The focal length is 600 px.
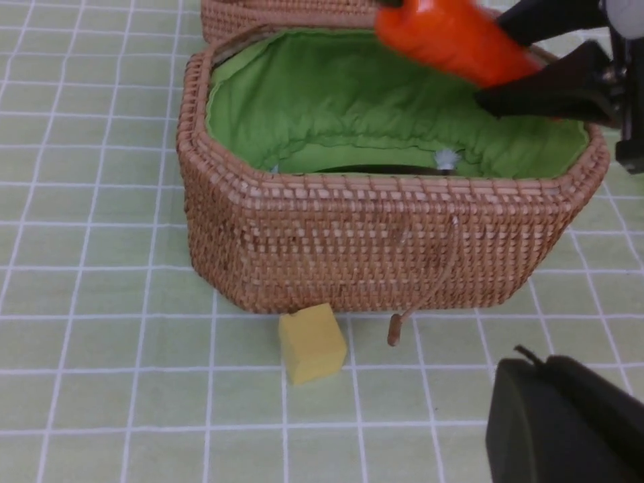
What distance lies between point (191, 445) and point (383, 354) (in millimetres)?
142

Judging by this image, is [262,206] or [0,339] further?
[0,339]

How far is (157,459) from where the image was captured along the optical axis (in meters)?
0.357

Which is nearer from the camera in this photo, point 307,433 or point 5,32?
point 307,433

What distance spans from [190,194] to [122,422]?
5.75 inches

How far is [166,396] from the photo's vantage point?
38.1 centimetres

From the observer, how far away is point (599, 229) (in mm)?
525

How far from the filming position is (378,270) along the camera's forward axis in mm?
382

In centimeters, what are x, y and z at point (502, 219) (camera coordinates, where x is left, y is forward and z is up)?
(-10.3, 35.0, 1.3)

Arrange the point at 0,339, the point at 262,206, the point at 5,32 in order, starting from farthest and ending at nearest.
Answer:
the point at 5,32 > the point at 0,339 > the point at 262,206

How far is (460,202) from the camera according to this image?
0.344 meters

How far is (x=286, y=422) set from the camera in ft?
1.252

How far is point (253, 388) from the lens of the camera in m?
0.393

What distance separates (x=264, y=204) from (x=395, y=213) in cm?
7.3

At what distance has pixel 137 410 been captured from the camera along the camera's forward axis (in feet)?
1.223

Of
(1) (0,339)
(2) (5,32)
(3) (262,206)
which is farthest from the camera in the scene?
(2) (5,32)

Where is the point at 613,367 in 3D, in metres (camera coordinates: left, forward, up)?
(-0.209, 0.444, -0.091)

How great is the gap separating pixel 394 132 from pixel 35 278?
29.2 centimetres

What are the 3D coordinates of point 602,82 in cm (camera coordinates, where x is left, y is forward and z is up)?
(-12.5, 27.8, 7.1)

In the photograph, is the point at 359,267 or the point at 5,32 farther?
the point at 5,32

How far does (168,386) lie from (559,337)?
28.2 cm

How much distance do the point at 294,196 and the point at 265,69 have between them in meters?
0.138

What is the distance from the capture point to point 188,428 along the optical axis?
0.371 m
